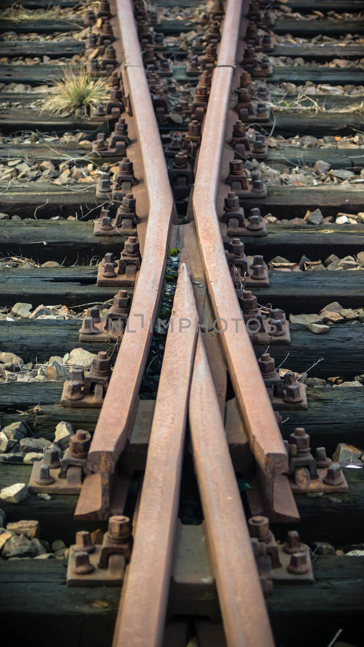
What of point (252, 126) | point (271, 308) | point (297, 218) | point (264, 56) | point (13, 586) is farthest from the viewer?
point (264, 56)

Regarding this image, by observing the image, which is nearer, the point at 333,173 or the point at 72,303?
the point at 72,303

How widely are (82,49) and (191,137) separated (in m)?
2.63

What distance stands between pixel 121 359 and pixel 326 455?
0.87 meters

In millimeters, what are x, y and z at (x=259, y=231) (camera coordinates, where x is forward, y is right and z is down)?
(3889, 398, -470)

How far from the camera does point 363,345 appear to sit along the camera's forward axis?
3176mm

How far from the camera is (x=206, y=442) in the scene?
2178 mm

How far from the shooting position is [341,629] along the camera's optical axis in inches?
78.3

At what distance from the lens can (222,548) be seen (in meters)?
1.86

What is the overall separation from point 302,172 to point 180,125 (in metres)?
0.94

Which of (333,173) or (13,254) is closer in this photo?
(13,254)

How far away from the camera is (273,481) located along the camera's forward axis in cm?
220

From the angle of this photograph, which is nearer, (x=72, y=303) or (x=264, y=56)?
(x=72, y=303)

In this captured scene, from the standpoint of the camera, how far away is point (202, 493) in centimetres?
204

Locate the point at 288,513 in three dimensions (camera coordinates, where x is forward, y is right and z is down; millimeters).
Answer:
(2256, 316, 566)

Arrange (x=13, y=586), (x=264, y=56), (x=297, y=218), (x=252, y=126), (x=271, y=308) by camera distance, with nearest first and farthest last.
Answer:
(x=13, y=586) → (x=271, y=308) → (x=297, y=218) → (x=252, y=126) → (x=264, y=56)

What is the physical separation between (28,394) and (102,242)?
3.91ft

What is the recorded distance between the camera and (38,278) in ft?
11.9

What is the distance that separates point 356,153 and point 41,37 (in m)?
3.69

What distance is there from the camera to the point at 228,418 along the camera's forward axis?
2.44 meters

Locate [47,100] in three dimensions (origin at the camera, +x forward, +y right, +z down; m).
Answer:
(5.72, -1.01, -1.68)

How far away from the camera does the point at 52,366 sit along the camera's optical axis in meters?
3.06

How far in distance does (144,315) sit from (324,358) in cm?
83
